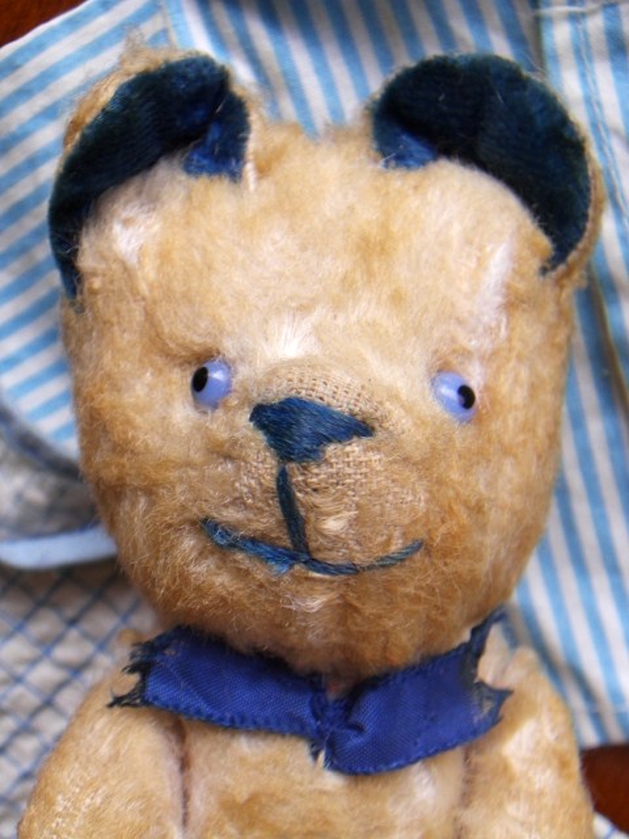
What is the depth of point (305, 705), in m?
0.353
